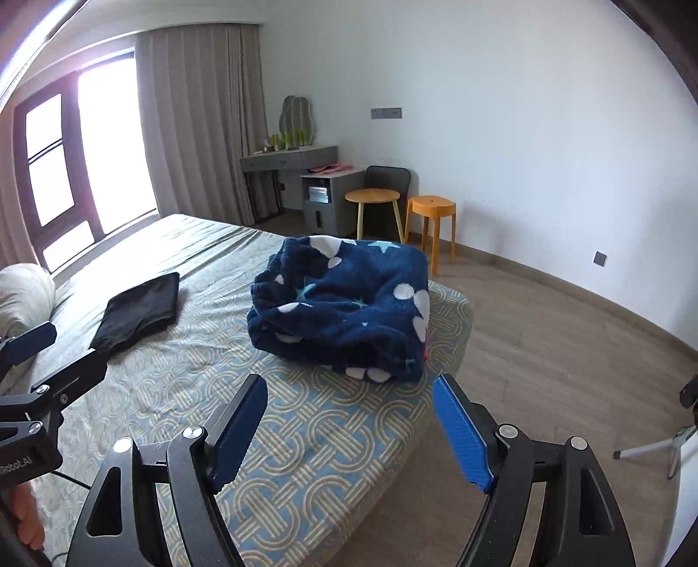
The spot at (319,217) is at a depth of 207 centimetres.
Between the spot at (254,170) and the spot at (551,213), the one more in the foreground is the spot at (551,213).
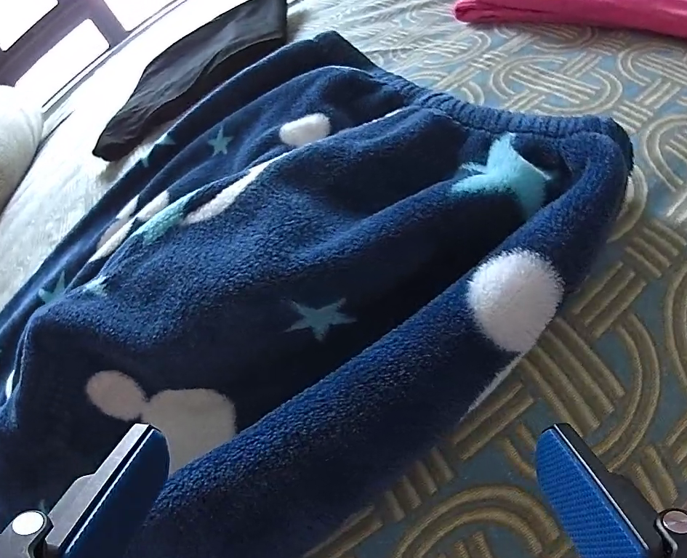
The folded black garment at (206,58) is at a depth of 50 centimetres.
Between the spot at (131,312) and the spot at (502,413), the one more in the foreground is the spot at (502,413).
